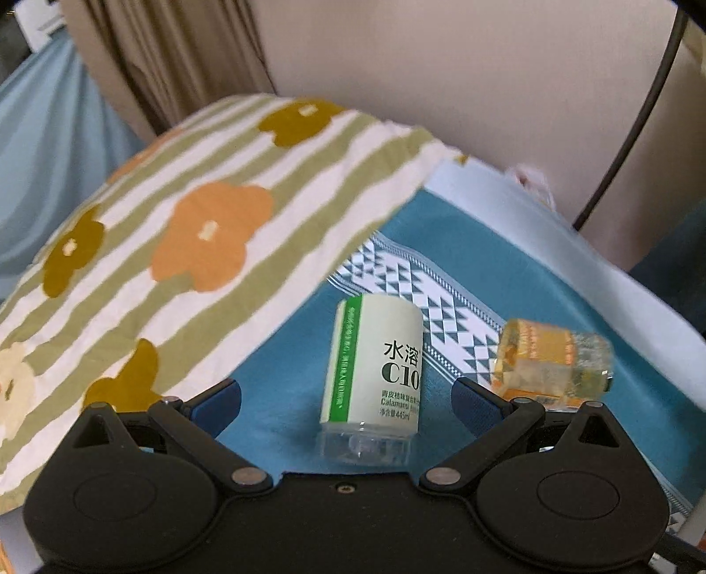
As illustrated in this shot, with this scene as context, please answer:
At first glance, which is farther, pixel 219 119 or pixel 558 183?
pixel 219 119

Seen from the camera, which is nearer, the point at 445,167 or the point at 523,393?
the point at 523,393

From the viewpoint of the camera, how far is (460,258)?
0.28 meters

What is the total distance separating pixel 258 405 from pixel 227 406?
0.13 meters

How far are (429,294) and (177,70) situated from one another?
1.21 meters

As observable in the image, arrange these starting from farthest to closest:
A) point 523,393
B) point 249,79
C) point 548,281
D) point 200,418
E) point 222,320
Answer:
point 249,79 → point 222,320 → point 548,281 → point 523,393 → point 200,418

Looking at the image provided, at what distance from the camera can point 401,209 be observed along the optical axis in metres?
0.32

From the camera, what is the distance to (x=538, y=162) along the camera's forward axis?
1.981 feet

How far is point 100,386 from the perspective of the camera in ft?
1.55

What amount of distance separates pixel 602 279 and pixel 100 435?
30.8 centimetres

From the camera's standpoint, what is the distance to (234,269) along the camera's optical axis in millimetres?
547

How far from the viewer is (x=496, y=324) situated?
0.813ft

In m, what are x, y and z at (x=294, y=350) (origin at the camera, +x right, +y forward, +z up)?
(-0.042, 0.265, -0.036)

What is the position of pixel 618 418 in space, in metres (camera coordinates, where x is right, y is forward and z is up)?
(0.224, 0.189, -0.092)

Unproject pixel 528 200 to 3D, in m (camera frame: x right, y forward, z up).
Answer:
(0.163, 0.250, 0.094)

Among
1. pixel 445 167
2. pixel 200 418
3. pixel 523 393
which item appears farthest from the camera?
pixel 445 167

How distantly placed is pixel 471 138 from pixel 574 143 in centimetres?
26.9

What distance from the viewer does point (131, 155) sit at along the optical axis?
1.00 meters

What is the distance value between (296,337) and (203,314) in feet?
1.00

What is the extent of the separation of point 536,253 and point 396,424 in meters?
0.21

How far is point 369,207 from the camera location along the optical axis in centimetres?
51.4

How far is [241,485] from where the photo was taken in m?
0.06

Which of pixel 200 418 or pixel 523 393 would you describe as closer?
pixel 200 418
